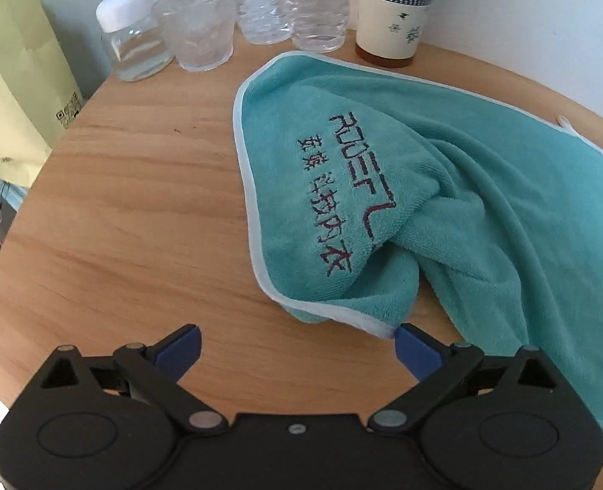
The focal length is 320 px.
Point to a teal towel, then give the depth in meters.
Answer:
(489, 197), 0.206 meters

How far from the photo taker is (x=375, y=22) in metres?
0.25

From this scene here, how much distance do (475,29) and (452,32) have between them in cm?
3.0

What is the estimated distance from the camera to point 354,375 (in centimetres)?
16.7

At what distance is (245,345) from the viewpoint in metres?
0.18

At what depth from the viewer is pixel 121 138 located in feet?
0.85

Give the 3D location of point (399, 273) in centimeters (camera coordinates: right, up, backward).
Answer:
(5.8, -1.7, -18.3)

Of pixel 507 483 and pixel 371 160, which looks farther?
pixel 371 160

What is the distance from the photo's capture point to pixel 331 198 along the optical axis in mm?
200

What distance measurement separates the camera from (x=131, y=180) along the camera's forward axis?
23.5cm

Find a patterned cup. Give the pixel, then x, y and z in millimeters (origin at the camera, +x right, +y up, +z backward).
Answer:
(396, 6), at (87, 218, -221)

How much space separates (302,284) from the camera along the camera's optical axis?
184 mm

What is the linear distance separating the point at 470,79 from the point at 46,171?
18.78 inches

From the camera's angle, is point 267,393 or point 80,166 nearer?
point 267,393

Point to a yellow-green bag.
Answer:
(7, 70)

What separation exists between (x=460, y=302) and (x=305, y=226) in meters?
0.11

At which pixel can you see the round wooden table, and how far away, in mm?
(121, 222), 217 mm

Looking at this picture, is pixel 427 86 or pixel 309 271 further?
pixel 427 86

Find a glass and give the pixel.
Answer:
[198, 28]

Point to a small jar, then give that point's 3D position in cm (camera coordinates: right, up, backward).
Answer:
(132, 36), at (-18.3, 22.7, -25.3)

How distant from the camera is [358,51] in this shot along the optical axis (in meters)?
0.30

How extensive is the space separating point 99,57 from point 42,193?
0.985 feet

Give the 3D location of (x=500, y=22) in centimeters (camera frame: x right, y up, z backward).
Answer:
(23.3, 26.2, -24.8)
